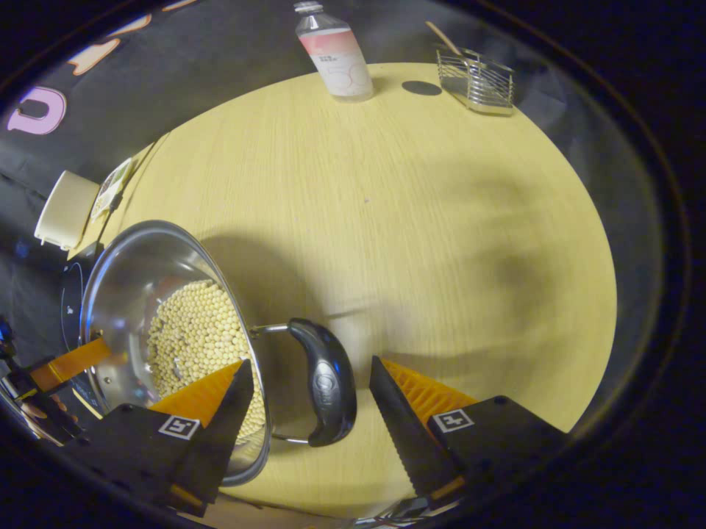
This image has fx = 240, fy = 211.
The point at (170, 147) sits 31cm from the camera.
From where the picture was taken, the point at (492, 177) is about 19cm away.
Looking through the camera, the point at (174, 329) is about 19cm away.
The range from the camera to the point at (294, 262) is 20cm.
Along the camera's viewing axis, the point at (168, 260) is 18cm out.
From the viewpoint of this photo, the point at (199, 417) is 6cm away.
